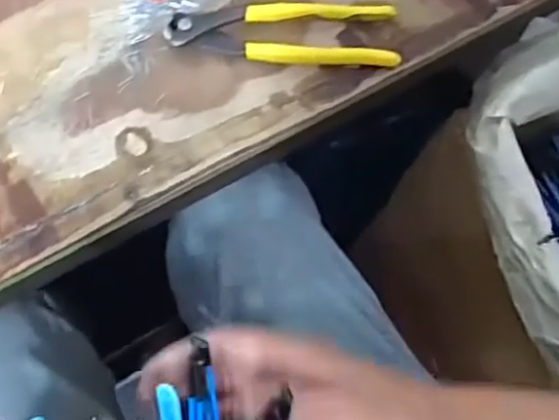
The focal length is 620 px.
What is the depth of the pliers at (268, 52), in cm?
45.2
